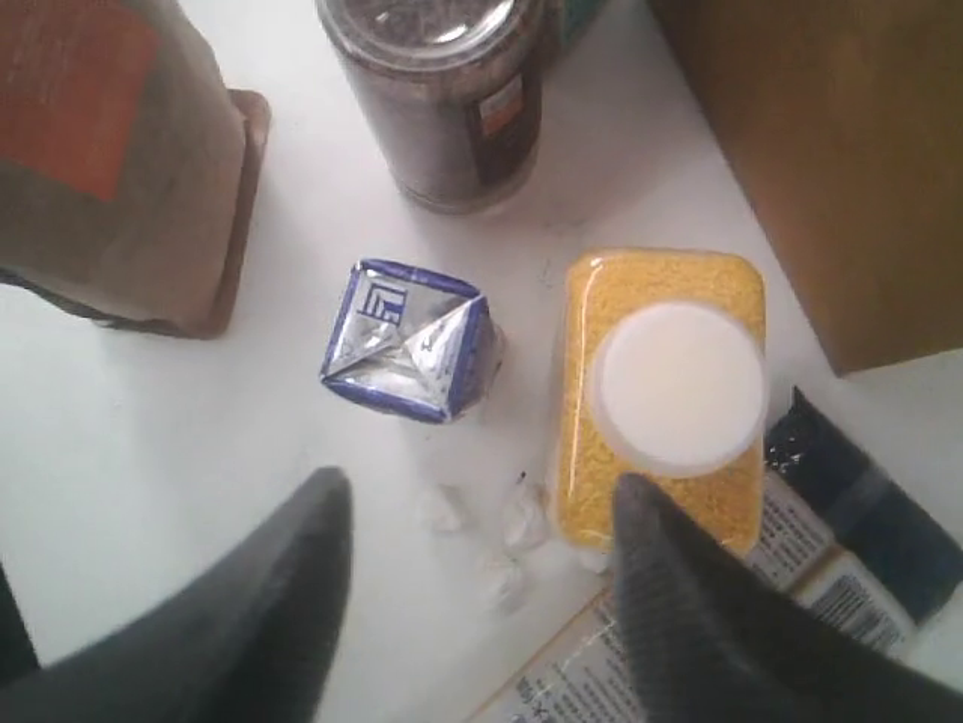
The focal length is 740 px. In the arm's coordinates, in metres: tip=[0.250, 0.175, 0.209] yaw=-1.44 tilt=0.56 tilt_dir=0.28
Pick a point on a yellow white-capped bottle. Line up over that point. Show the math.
Yellow white-capped bottle: at (662, 401)
Going straight down, the gripper lands at: (510, 495)
Offset right in the picture ~ 0.038 m
Offset up in the picture ~ 0.025 m
Picture right, in the arm's axes = (cos(yaw), sin(yaw)) = (cos(-1.44), sin(-1.44)) = (0.130, -0.991)
Picture up, in the arm's axes = (-sin(yaw), cos(yaw)) = (0.991, 0.130)
Move = offset right * picture right + offset up * picture up = 0.038 * (0.130, -0.991) + 0.025 * (0.991, 0.130) = (0.030, -0.034) m
Goal = tip + move = (0.250, 0.175) + (0.030, -0.034) = (0.280, 0.141) m
Length of the move = sqrt(0.030**2 + (-0.034)**2) = 0.045 m
Lined up already (within 0.02 m)? 0.045 >= 0.02, so no
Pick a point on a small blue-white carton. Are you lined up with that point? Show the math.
Small blue-white carton: at (405, 339)
Going straight down, the gripper lands at: (510, 495)
Offset right in the picture ~ -0.031 m
Offset up in the picture ~ 0.049 m
Picture right, in the arm's axes = (cos(yaw), sin(yaw)) = (cos(-1.44), sin(-1.44)) = (0.130, -0.991)
Picture up, in the arm's axes = (-sin(yaw), cos(yaw)) = (0.991, 0.130)
Move = offset right * picture right + offset up * picture up = -0.031 * (0.130, -0.991) + 0.049 * (0.991, 0.130) = (0.045, 0.037) m
Goal = tip + move = (0.250, 0.175) + (0.045, 0.037) = (0.295, 0.212) m
Length of the move = sqrt(0.045**2 + 0.037**2) = 0.058 m
Lined up (within 0.02 m)? 0.058 >= 0.02, so no
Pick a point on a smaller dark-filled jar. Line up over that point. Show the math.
Smaller dark-filled jar: at (435, 92)
Going straight down, the gripper lands at: (510, 495)
Offset right in the picture ~ -0.023 m
Offset up in the picture ~ 0.127 m
Picture right, in the arm's axes = (cos(yaw), sin(yaw)) = (cos(-1.44), sin(-1.44)) = (0.130, -0.991)
Picture up, in the arm's axes = (-sin(yaw), cos(yaw)) = (0.991, 0.130)
Move = offset right * picture right + offset up * picture up = -0.023 * (0.130, -0.991) + 0.127 * (0.991, 0.130) = (0.123, 0.039) m
Goal = tip + move = (0.250, 0.175) + (0.123, 0.039) = (0.373, 0.214) m
Length of the move = sqrt(0.123**2 + 0.039**2) = 0.129 m
Lined up already (within 0.02 m)? 0.129 >= 0.02, so no
